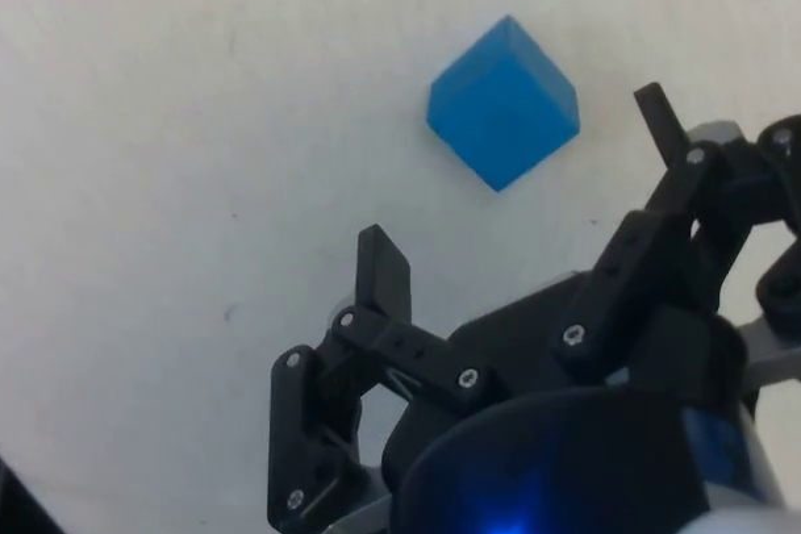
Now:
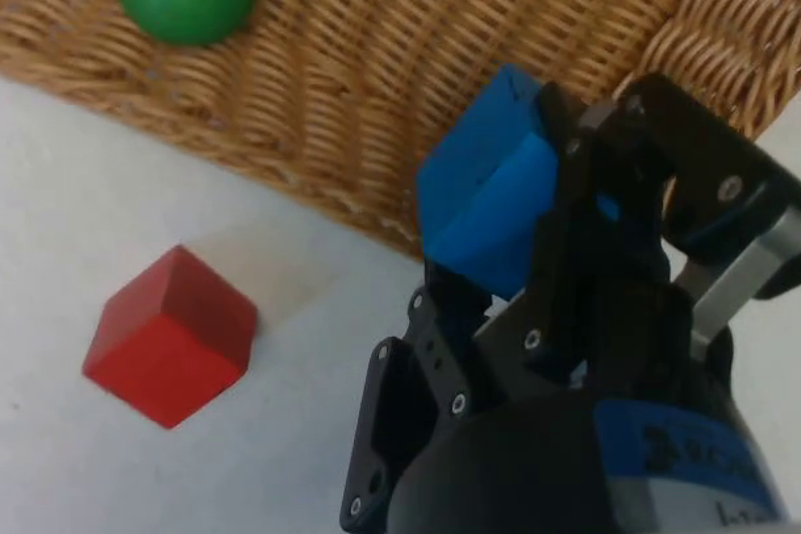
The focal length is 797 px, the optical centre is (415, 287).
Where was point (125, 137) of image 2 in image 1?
out of view
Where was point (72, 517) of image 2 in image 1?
[115, 55]
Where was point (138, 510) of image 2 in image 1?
[188, 78]
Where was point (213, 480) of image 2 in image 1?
[284, 72]
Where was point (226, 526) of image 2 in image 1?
[270, 144]
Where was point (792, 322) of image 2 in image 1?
out of view
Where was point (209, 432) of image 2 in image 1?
[311, 0]
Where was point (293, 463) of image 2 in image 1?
[377, 88]
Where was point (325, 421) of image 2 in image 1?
[436, 43]
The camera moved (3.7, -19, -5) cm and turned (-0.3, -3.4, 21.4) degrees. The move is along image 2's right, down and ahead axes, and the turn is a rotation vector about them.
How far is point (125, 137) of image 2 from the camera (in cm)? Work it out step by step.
Match in image 1: out of view, so can't triangulate
Depth: about 32.8 cm
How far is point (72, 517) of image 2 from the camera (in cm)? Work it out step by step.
Match in image 1: (115, 55)
Lens distortion: small
Corrected for the turn = (115, 55) rotated by (0.3, 3.4, -21.4) degrees = (104, 170)
Disparity in y = 170 - 517 = -347 px
Pixels from centre = 170 - 287 = -117 px
Depth = (focal length * move down - pixels from centre * move ahead) / disparity = (797 * (-19) - (-117) * (-5)) / (-347) = (-15143 - 585) / (-347) = -15728 / (-347) = 45.3 cm
